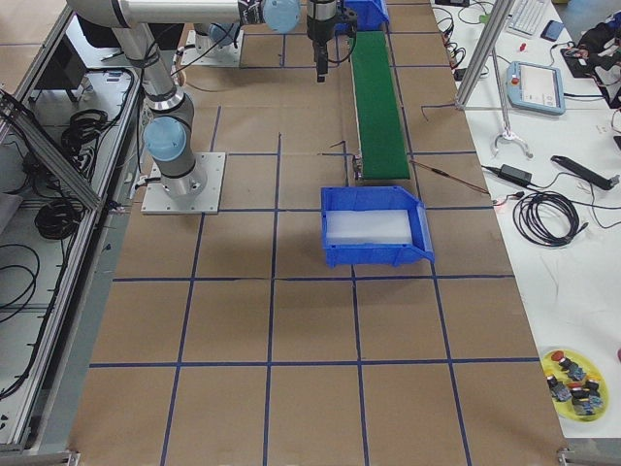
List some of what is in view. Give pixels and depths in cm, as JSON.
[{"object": "teach pendant", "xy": [533, 86], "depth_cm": 153.0}, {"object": "coiled black cable", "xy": [525, 213], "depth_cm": 124.8}, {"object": "reacher grabber tool", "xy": [507, 134], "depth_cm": 142.5}, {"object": "white foam pad right bin", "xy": [342, 226], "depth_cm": 111.3}, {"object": "aluminium frame post", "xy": [495, 27], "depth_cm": 112.4}, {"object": "black power adapter", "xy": [509, 173], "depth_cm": 132.3}]
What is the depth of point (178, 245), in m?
1.119
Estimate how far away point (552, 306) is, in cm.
109.0
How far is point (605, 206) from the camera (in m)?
1.263
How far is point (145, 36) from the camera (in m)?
0.900
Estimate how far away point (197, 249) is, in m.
1.115
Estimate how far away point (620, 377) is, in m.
0.991
